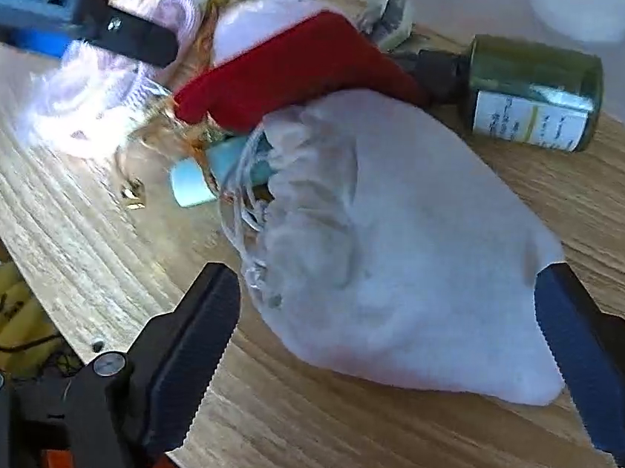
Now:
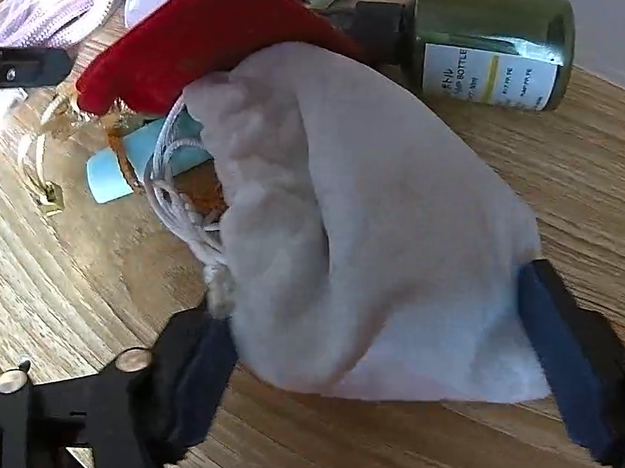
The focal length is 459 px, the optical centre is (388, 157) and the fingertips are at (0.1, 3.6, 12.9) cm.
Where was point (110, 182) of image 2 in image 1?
[192, 188]
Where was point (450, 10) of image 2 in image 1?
[499, 62]
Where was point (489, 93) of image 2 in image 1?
[529, 135]
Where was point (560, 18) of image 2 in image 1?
[591, 72]
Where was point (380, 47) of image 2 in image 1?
[440, 89]
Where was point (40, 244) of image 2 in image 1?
[119, 238]
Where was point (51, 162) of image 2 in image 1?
[130, 166]
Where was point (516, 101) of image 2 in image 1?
[551, 143]
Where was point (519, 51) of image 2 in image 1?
[555, 100]
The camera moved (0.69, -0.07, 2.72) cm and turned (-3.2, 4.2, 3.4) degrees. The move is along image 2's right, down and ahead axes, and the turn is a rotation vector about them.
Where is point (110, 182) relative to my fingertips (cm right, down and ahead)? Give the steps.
Same point in image 1: (192, 188)
Lens distortion: too large to triangulate
Estimated depth ≈ 13.2 cm
Right of the camera ≈ -9.2 cm
Down from the camera ≈ 0.8 cm
From the fingertips = (right, down, depth) - fingertips = (-9.2, 0.8, 13.2) - (0.1, 3.6, 12.9) = (-9.3, -2.8, 0.3) cm
Between the fingers? no
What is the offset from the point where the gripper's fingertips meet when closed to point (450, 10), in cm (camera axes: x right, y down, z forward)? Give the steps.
Same point in image 1: (499, 62)
Lens distortion: small
Without the rotation = (499, 62) rotated by (3.2, -4.2, -3.4) degrees = (459, 31)
Disparity in y = 31 - 10 = 21 px
Pixels from centre = 31 - 157 = -126 px
Depth = (focal length * move down - pixels from centre * move ahead) / disparity = (459 * (-0.07) - (-126) * 2.72) / 21 = (-32.13 - (-342.72)) / 21 = 310.59 / 21 = 14.8 cm
Right of the camera ≈ 2.1 cm
Down from the camera ≈ -4.9 cm
From the fingertips = (right, down, depth) - fingertips = (2.1, -4.9, 14.8) - (0.1, 3.6, 12.9) = (2.0, -8.5, 1.9) cm
Between the fingers? no
